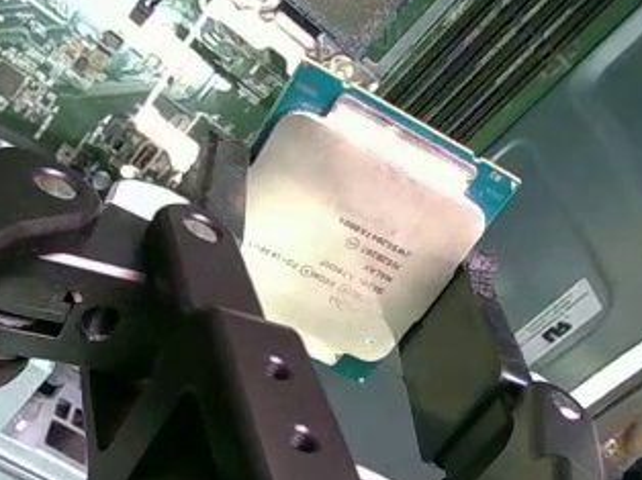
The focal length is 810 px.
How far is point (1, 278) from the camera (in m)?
0.100
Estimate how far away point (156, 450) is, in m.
0.095
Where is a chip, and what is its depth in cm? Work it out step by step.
Position in the image: (373, 223)
Edges: (247, 169), (444, 282)
Span in the image = √((444 − 247)² + (282 − 169)²) = 227 px
True span ≈ 4.1 cm
Depth = focal length × true span / span in the image = 810 × 4.1 / 227 = 14.6 cm
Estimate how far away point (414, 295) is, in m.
0.150
